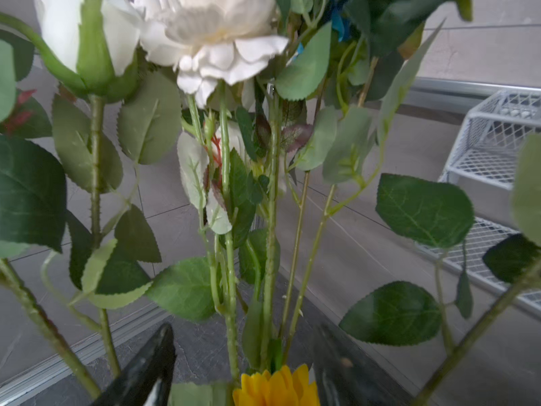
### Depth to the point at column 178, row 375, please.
Its depth is about 36.5 cm.

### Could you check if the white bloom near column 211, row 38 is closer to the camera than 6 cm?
no

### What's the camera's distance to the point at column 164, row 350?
About 7.2 cm.

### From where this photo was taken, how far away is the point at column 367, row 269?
The camera is 43.9 cm from the point at column 367, row 269.

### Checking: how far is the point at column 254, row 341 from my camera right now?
About 14.9 cm from the camera.

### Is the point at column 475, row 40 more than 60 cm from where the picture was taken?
no

